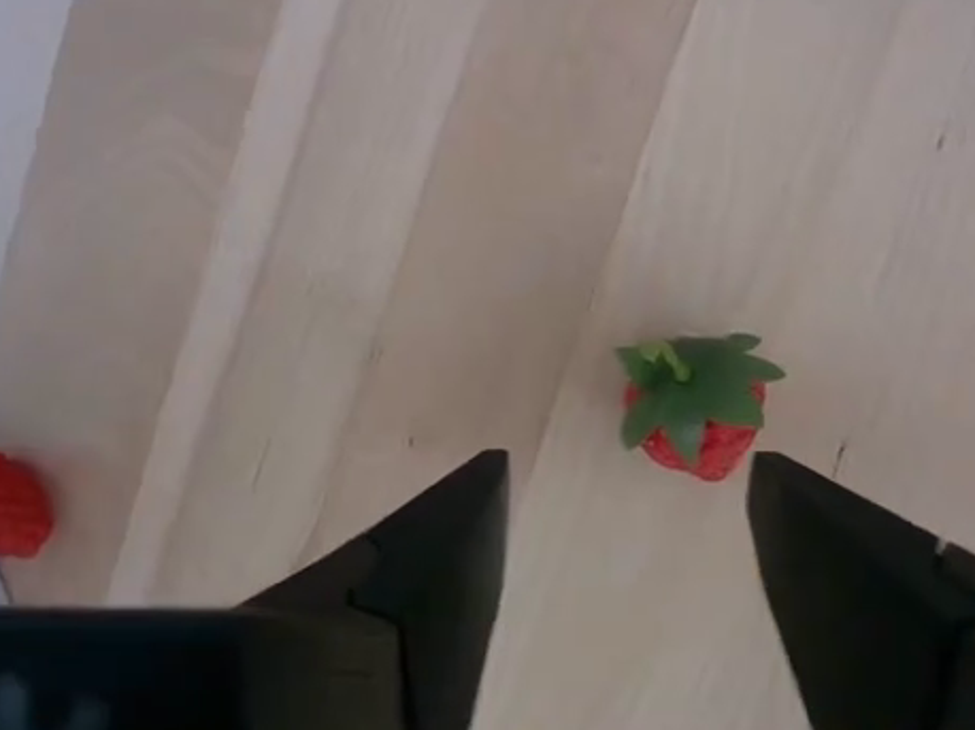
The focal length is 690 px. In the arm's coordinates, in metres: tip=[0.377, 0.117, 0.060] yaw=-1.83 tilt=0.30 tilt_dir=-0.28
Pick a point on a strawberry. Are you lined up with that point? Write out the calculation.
Strawberry: pixel (697, 405)
Going straight down, the gripper lands at: (606, 428)
Gap right in the image ≈ 0.018 m
Gap up in the image ≈ 0.008 m
Image right, in the arm's axes = (cos(yaw), sin(yaw)) = (cos(-1.83), sin(-1.83)) = (-0.256, -0.967)
Image up, in the arm's axes = (-sin(yaw), cos(yaw)) = (0.967, -0.256)
Move = gap right × image right + gap up × image up = 0.018 × (-0.256, -0.967) + 0.008 × (0.967, -0.256) = (0.003, -0.019) m
New position = tip + move = (0.377, 0.117) + (0.003, -0.019) = (0.380, 0.098) m
Distance to move = √(0.003² + (-0.019)²) = 0.019 m
Lined up (within 0.02 m)? 0.019 < 0.02, so yes
